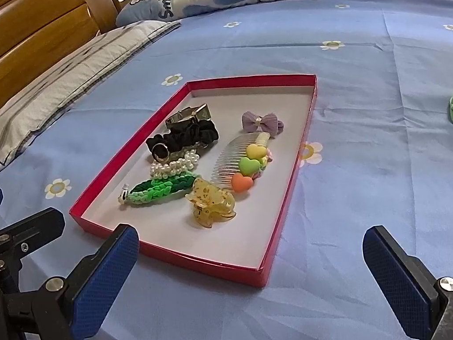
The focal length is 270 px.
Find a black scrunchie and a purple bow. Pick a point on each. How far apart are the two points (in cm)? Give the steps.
Black scrunchie: at (200, 133), depth ≈ 30.6 cm
Purple bow: at (254, 122), depth ≈ 32.0 cm
Difference across the image ≈ 6.3 cm
Depth difference = 32.0 − 30.6 = 1.4 cm
Distance = √(difference across the image² + depth difference²) = √(6.3² + 1.4²) = 6.5 cm
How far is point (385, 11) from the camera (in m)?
0.598
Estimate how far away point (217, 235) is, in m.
0.223
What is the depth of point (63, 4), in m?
0.810
